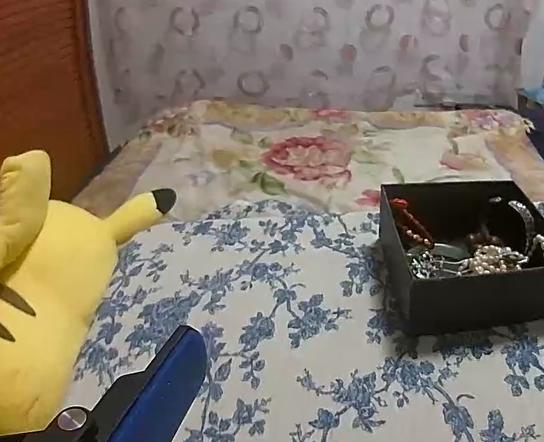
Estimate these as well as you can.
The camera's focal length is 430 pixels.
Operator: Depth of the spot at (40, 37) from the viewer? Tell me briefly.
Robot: The spot at (40, 37) sits 0.91 m from the camera.
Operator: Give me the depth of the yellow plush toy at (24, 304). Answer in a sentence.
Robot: From the viewpoint of this photo, the yellow plush toy at (24, 304) is 0.50 m away.
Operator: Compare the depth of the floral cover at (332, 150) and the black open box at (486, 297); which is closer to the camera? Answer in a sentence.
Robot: From the camera's viewpoint, the closer of the floral cover at (332, 150) and the black open box at (486, 297) is the black open box.
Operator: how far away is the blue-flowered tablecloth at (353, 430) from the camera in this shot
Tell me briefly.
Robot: The blue-flowered tablecloth at (353, 430) sits 0.24 m from the camera.
